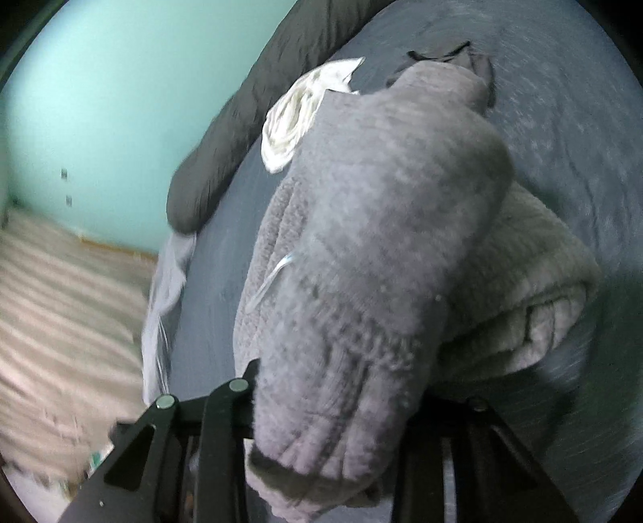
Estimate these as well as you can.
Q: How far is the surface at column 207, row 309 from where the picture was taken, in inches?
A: 24.6 inches
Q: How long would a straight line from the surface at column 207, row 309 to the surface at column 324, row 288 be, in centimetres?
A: 64.6 centimetres
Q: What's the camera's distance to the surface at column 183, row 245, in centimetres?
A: 122.1 centimetres
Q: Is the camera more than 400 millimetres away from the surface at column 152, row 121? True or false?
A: True
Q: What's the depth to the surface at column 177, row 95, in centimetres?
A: 73.2 centimetres
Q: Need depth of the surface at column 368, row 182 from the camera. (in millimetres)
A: 63 millimetres
